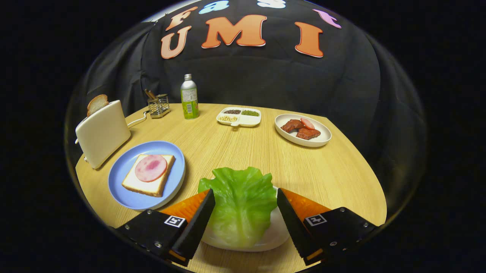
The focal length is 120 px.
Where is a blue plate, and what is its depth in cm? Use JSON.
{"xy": [166, 149], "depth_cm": 24.6}
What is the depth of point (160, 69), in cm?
61.6
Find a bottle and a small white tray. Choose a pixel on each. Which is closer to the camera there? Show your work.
Bottle: at (188, 87), depth ≈ 36.1 cm
Small white tray: at (245, 120), depth ≈ 40.8 cm
Compare the depths: 36.1 < 40.8
Answer: bottle
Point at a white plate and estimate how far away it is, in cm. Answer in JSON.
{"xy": [323, 137], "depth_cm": 34.9}
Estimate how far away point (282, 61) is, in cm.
46.8
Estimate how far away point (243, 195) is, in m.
0.146
